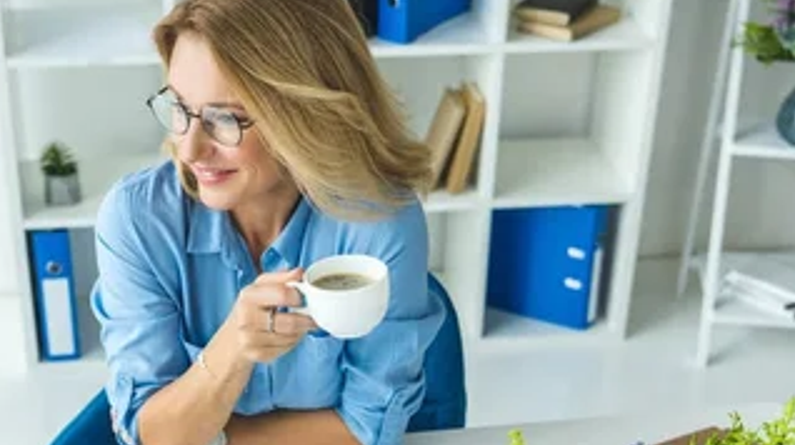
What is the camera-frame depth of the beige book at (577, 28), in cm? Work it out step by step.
Edges: (517, 31), (622, 14)
Actual size across the line of sight ≈ 23.9 cm
Size in pixels = √((622 − 517)² + (31 − 14)²) = 106 px
Focal length ≈ 1420 px
Distance = focal length × actual size ÷ size in pixels = 1420 × 23.9 ÷ 106 = 320.2 cm
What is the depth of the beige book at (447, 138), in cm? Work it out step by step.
Edges: (460, 88), (429, 190)
Actual size across the line of sight ≈ 24.9 cm
Size in pixels = √((460 − 429)² + (190 − 88)²) = 107 px
Distance = focal length × actual size ÷ size in pixels = 1420 × 24.9 ÷ 107 = 330.4 cm
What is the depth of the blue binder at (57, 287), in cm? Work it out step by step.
Edges: (47, 229), (62, 360)
Actual size across the line of sight ≈ 30.2 cm
Size in pixels = √((62 − 47)² + (360 − 229)²) = 132 px
Distance = focal length × actual size ÷ size in pixels = 1420 × 30.2 ÷ 132 = 324.9 cm
